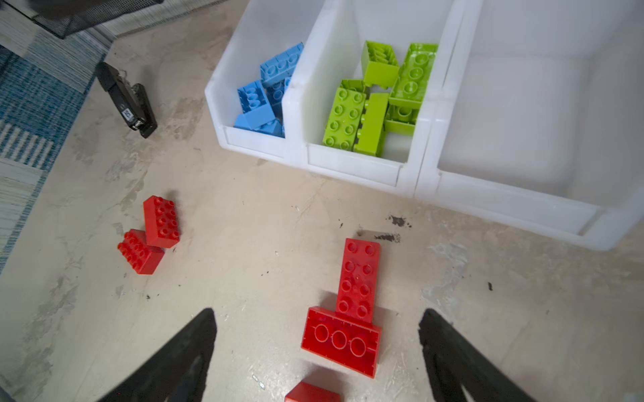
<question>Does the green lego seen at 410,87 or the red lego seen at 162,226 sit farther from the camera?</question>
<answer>Depth comparison of the green lego seen at 410,87 and the red lego seen at 162,226: the farther is the red lego.</answer>
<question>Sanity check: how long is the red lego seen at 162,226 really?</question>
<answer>The real-world length of the red lego seen at 162,226 comes to approximately 0.066 metres.</answer>
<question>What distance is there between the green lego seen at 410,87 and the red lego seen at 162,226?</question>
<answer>Straight-line distance, the green lego seen at 410,87 to the red lego seen at 162,226: 0.336 metres.</answer>
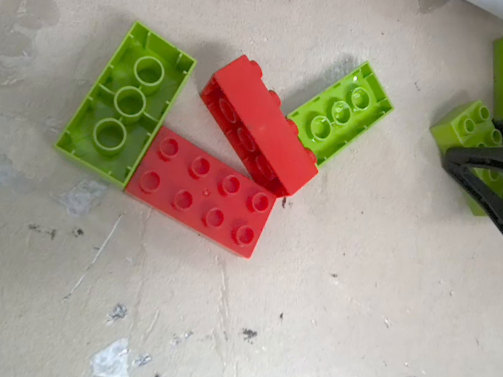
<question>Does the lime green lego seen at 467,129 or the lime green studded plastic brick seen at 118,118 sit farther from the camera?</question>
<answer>Depth comparison of the lime green lego seen at 467,129 and the lime green studded plastic brick seen at 118,118: the farther is the lime green lego.</answer>
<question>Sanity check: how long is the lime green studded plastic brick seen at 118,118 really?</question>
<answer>The real-world length of the lime green studded plastic brick seen at 118,118 comes to approximately 0.063 metres.</answer>
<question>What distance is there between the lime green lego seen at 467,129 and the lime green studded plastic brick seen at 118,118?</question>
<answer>Straight-line distance, the lime green lego seen at 467,129 to the lime green studded plastic brick seen at 118,118: 0.208 metres.</answer>
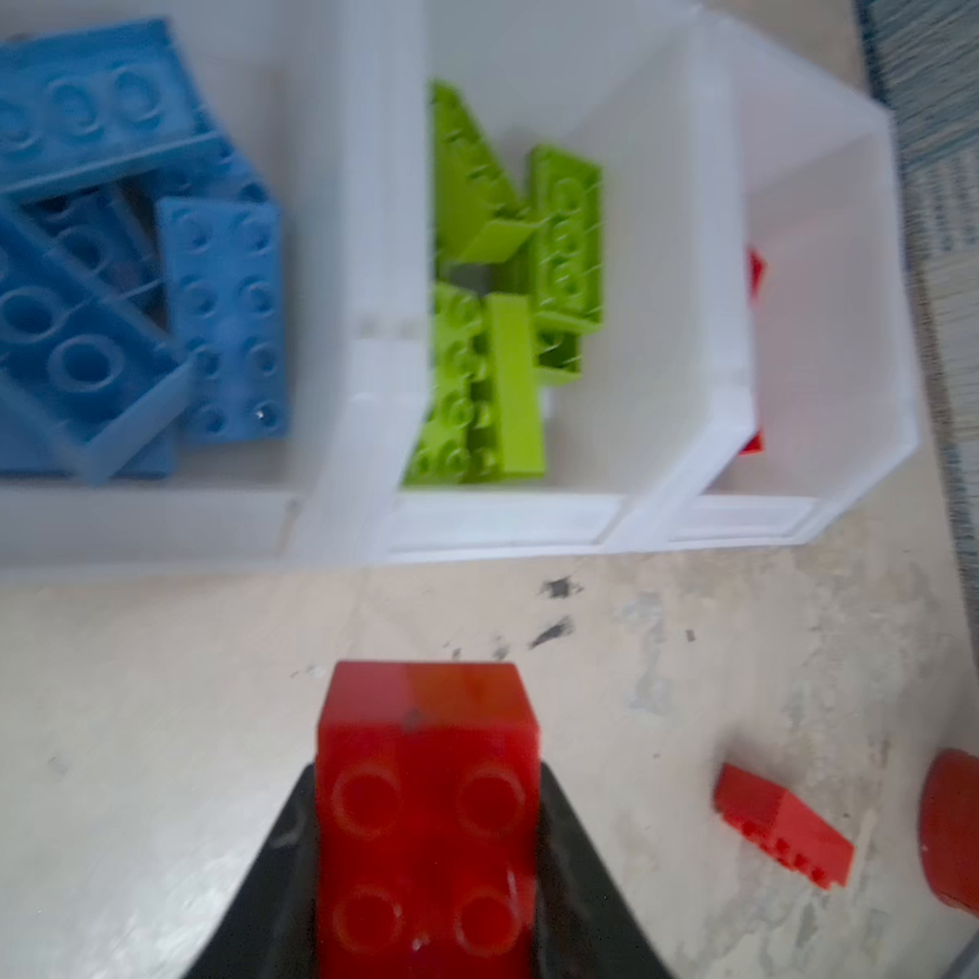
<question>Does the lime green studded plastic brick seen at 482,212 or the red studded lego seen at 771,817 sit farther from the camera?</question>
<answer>Depth comparison of the lime green studded plastic brick seen at 482,212 and the red studded lego seen at 771,817: the farther is the red studded lego.</answer>
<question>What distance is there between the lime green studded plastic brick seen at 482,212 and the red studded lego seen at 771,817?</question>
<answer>Straight-line distance, the lime green studded plastic brick seen at 482,212 to the red studded lego seen at 771,817: 0.275 metres.</answer>
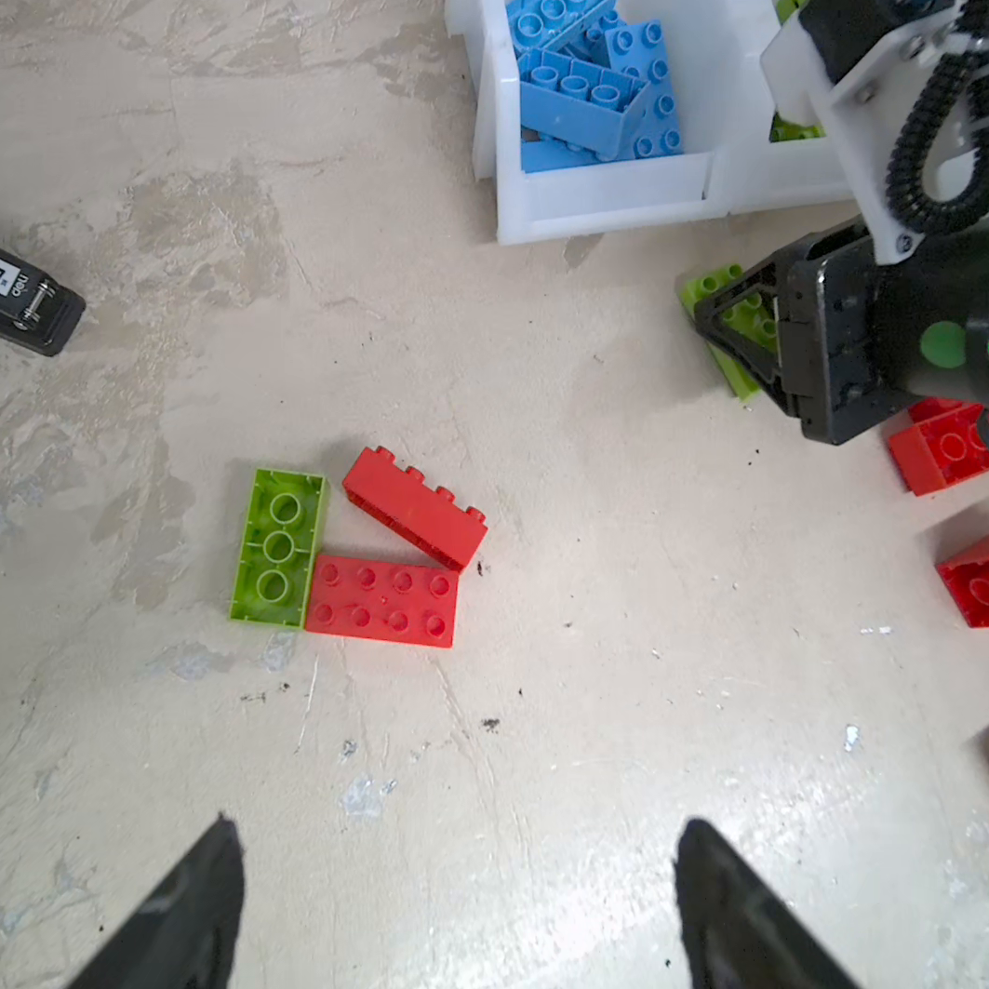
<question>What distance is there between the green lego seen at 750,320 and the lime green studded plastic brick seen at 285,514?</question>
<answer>Straight-line distance, the green lego seen at 750,320 to the lime green studded plastic brick seen at 285,514: 0.243 metres.</answer>
